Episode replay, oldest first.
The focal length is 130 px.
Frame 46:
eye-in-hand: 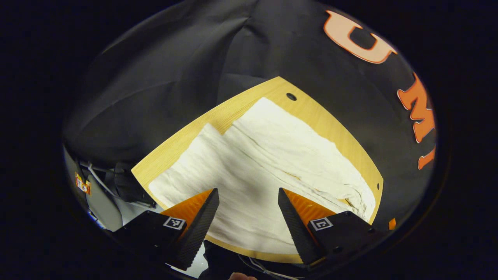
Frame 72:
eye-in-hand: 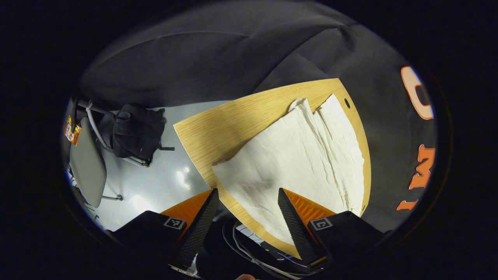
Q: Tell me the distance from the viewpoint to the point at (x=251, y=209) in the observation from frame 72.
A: It's roughly 164 mm from the lens.
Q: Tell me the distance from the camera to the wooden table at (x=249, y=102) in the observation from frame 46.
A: Approximately 414 mm.
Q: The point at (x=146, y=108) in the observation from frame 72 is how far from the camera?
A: 670 mm, roughly.
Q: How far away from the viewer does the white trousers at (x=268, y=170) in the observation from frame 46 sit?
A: About 295 mm.
